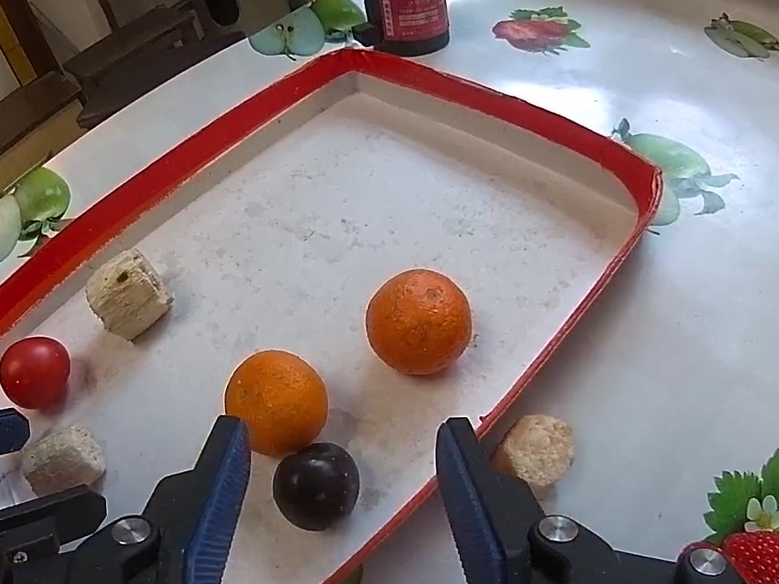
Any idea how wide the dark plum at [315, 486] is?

about 1.1 inches

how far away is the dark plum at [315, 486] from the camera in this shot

about 5.7 inches

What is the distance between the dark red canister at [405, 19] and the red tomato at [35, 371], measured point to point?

about 11.9 inches

